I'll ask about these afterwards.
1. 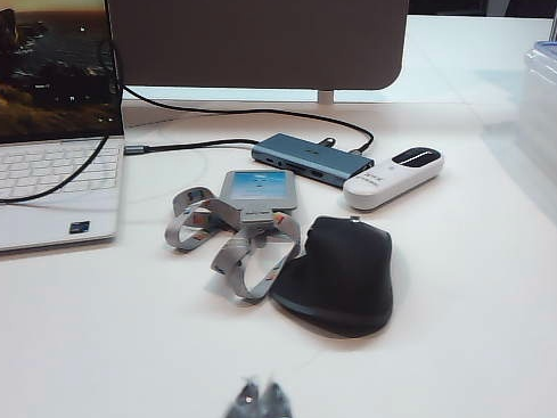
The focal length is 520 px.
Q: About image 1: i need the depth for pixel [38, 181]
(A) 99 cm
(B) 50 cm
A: B
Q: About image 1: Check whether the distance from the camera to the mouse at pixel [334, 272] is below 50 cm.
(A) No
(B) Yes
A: B
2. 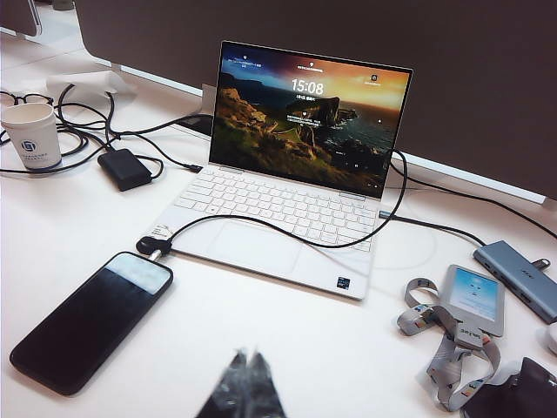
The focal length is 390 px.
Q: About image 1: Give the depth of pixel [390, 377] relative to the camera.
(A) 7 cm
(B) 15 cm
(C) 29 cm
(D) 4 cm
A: C
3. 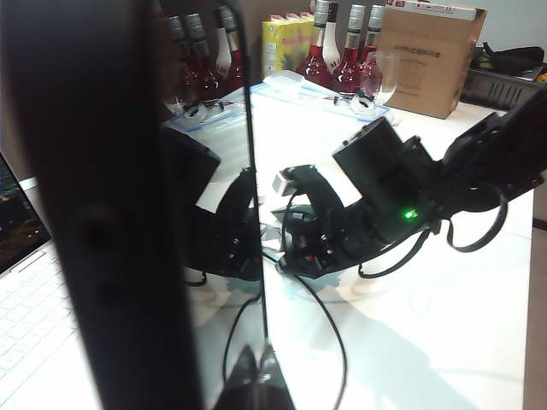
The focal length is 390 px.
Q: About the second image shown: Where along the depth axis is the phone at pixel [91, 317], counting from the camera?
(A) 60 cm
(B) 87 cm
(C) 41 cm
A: C
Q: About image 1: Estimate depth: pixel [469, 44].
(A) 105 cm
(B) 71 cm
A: A
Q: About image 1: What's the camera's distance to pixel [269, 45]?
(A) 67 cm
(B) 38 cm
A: A
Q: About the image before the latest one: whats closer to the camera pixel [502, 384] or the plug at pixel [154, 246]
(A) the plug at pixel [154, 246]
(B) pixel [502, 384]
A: B
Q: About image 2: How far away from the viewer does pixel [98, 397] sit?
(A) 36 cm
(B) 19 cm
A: A
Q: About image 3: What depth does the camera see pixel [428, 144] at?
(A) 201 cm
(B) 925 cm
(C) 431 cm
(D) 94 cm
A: D
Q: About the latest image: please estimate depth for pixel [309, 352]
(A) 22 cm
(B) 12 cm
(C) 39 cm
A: C
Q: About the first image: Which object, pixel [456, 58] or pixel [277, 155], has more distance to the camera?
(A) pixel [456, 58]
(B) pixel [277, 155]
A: A
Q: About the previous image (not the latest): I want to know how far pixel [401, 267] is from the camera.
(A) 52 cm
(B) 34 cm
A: A
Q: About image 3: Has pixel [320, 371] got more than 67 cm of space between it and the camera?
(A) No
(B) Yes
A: A
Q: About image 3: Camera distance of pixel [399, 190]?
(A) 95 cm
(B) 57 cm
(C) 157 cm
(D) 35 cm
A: D
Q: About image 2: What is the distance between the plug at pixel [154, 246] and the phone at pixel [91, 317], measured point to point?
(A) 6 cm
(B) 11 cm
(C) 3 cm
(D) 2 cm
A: B
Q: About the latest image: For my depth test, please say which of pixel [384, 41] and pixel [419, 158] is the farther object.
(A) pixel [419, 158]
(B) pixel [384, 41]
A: B
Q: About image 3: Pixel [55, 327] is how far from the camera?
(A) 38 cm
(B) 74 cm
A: A
